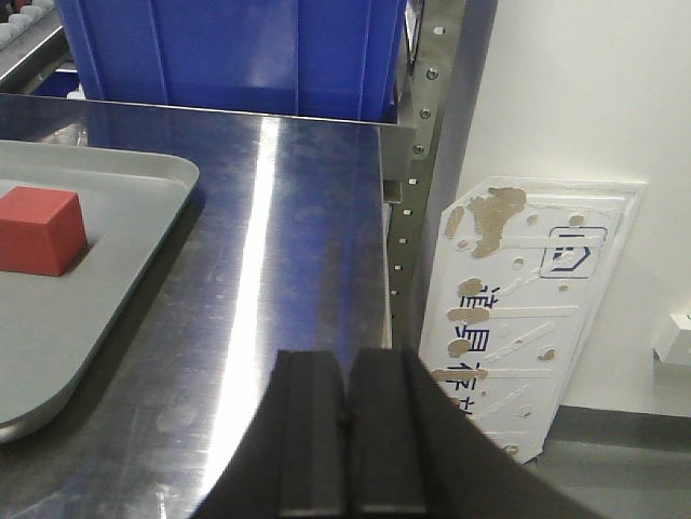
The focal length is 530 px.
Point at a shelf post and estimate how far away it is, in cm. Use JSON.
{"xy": [427, 142], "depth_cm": 69.9}
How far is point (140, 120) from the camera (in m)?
0.504
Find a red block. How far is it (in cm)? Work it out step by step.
Location: (38, 229)
Edge pixels: (43, 188), (43, 275)
Size in the image = 275 - 188 = 87 px
True size ~ 4.7 cm
Distance from the camera = focal length * true size / size in the image = 530 * 4.7 / 87 = 28.6 cm
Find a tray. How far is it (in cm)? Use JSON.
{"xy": [163, 178], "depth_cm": 39.2}
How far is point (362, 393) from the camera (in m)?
0.095
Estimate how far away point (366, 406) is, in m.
0.091
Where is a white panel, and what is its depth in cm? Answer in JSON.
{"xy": [529, 304], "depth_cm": 92.4}
